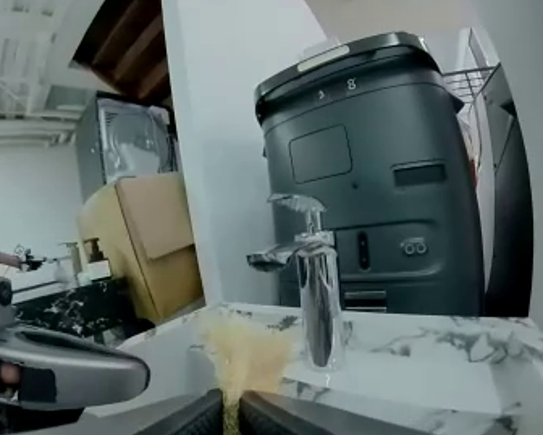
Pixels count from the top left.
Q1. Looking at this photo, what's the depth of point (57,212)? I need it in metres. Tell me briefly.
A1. The range from the camera to point (57,212) is 2.748 metres.

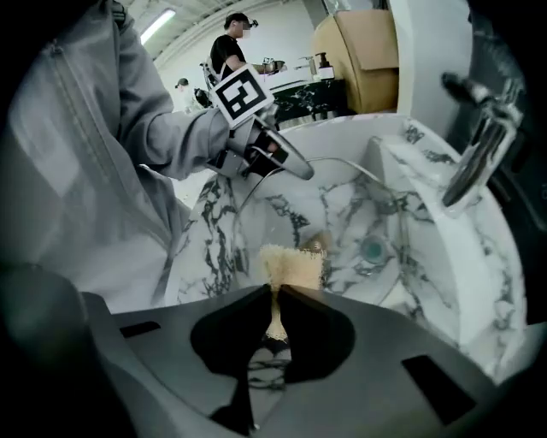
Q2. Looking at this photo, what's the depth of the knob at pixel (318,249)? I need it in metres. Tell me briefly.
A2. The range from the camera to the knob at pixel (318,249) is 0.278 metres.

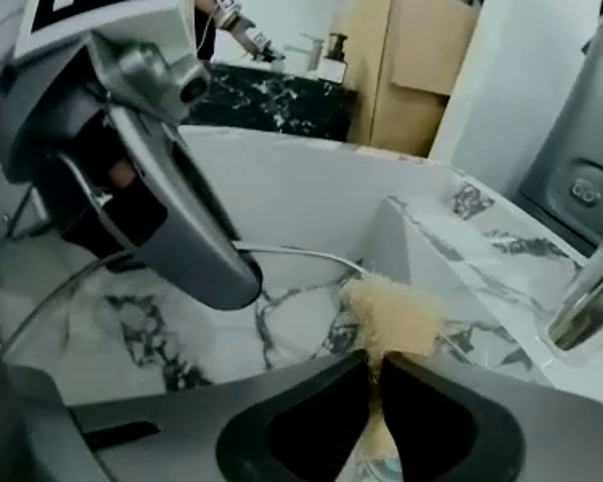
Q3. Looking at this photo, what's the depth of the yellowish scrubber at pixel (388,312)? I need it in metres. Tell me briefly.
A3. The range from the camera to the yellowish scrubber at pixel (388,312) is 0.109 metres.

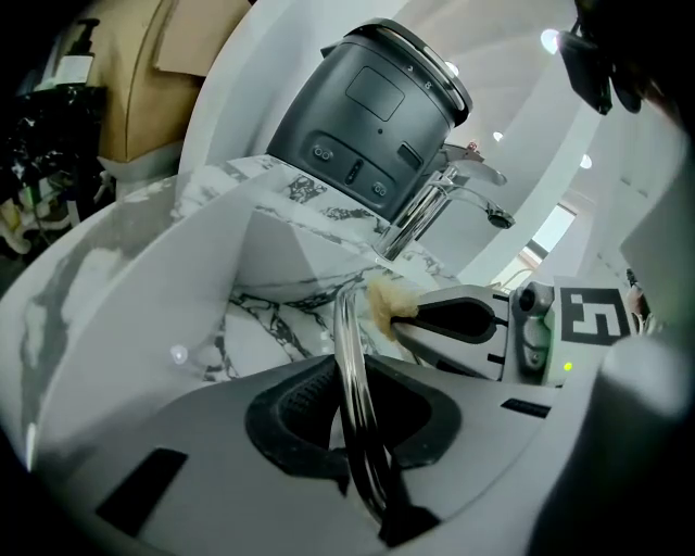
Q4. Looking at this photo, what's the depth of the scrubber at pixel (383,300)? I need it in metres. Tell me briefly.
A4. The range from the camera to the scrubber at pixel (383,300) is 0.164 metres.

